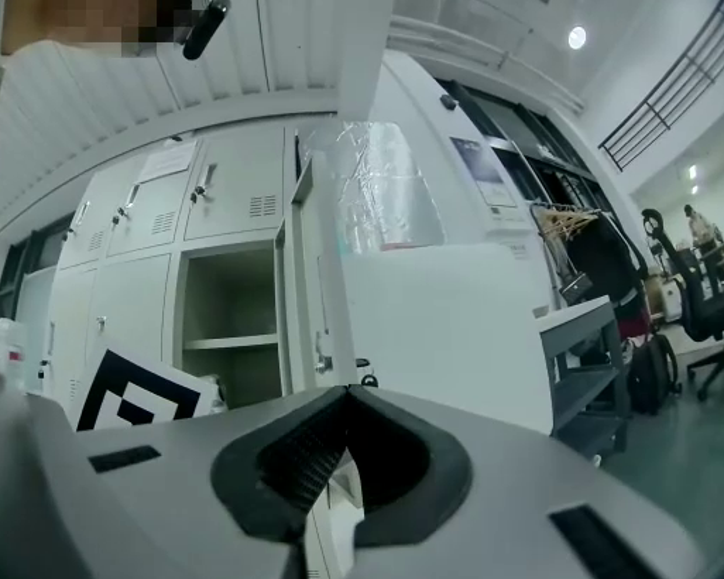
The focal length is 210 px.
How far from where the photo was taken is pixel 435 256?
45.5cm

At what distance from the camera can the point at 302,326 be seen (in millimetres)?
284

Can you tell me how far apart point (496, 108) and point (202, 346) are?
4.391 metres

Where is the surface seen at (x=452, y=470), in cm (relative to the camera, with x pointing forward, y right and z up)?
(4.5, 2.4, -4.7)

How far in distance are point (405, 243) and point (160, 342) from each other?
0.656m

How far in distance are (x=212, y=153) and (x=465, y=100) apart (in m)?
3.390

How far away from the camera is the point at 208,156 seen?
505mm

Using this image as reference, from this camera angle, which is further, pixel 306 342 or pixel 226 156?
pixel 226 156

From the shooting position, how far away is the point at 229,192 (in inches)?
18.76

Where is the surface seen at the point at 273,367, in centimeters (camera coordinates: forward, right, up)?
(71.1, -31.7, -28.5)

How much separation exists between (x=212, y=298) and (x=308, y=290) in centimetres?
45.4

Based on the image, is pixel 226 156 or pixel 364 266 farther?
pixel 226 156

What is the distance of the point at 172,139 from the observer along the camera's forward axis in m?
0.544

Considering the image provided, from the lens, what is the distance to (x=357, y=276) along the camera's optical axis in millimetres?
406

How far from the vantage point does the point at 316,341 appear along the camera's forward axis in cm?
26.1

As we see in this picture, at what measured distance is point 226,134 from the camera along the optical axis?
542 mm

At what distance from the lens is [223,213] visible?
456 millimetres

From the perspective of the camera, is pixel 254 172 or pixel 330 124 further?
pixel 330 124

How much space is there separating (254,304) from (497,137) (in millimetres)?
2997

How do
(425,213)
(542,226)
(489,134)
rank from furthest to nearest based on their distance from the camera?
(489,134), (542,226), (425,213)

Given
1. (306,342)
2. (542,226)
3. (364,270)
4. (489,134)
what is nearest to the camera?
(306,342)

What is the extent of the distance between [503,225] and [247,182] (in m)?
1.333

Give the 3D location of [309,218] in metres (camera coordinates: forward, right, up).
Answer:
(0.309, -0.079, 0.109)
